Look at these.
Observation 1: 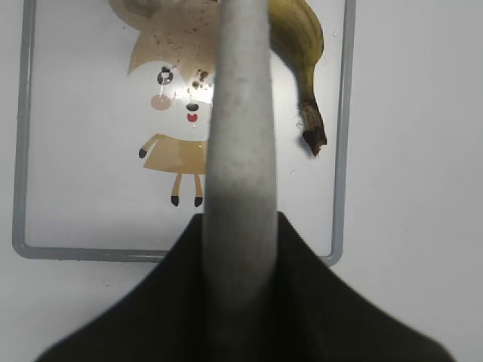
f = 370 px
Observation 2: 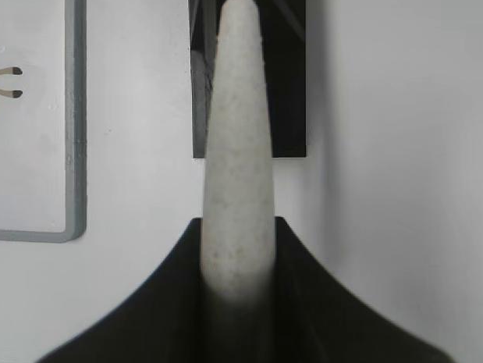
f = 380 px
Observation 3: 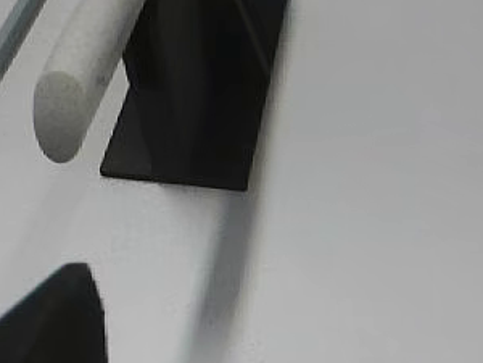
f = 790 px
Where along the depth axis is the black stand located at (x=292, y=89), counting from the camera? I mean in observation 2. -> ~27.3 cm.
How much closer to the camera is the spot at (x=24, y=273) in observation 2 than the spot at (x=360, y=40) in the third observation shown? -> 19.7 cm.
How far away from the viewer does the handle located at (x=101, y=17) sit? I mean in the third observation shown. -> ~29.8 cm.
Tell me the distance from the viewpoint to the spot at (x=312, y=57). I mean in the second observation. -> ~27.3 cm.
